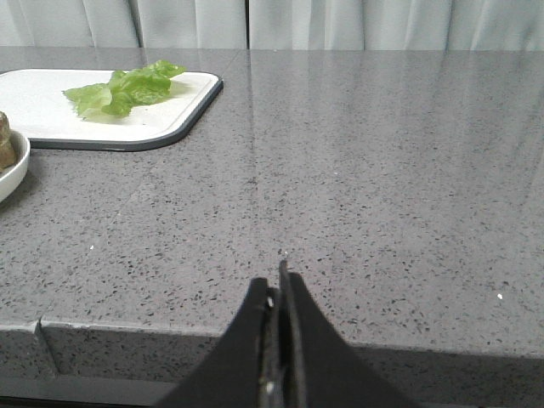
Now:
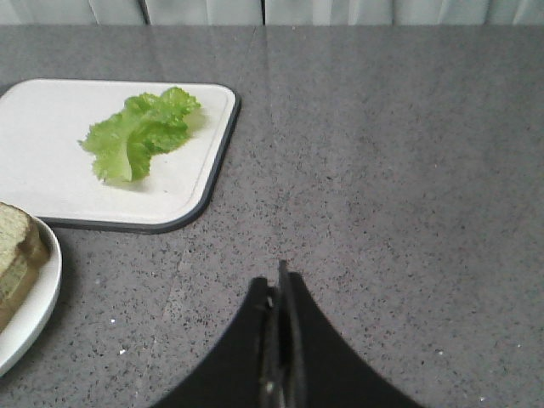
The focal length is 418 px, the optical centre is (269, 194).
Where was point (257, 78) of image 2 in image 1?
[240, 73]
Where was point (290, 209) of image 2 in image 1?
[267, 139]
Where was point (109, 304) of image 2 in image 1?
[73, 192]
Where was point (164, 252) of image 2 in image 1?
[137, 162]
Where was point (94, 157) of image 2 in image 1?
[77, 103]
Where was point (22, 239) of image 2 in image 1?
out of view
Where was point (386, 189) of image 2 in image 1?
[360, 128]
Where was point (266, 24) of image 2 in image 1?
[250, 48]
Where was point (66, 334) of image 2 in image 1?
[23, 210]
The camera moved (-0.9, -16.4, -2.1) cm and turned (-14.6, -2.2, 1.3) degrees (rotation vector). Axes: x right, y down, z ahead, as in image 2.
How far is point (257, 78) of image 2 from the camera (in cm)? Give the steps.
Match in image 1: (240, 73)
Lens distortion: small
Corrected for the turn = (240, 73) rotated by (14.6, 2.2, -1.3) degrees = (249, -54)
Shift in y = -54 - 78 = -132 px
Pixels from centre = -54 - 194 = -248 px
Depth = (focal length × move down - pixels from centre × move ahead) / shift = (418 × (-16.4) - (-248) × (-2.1)) / (-132) = (-6855.2 - 520.8) / (-132) = -7376 / (-132) = 55.9 cm
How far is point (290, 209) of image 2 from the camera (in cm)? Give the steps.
Match in image 1: (267, 139)
Lens distortion: small
Corrected for the turn = (267, 139) rotated by (14.6, 2.2, -1.3) degrees = (281, 24)
Shift in y = 24 - 209 = -185 px
Pixels from centre = 24 - 194 = -170 px
Depth = (focal length × move down - pixels from centre × move ahead) / shift = (418 × (-16.4) - (-170) × (-2.1)) / (-185) = (-6855.2 - 357) / (-185) = -7212.2 / (-185) = 39.0 cm
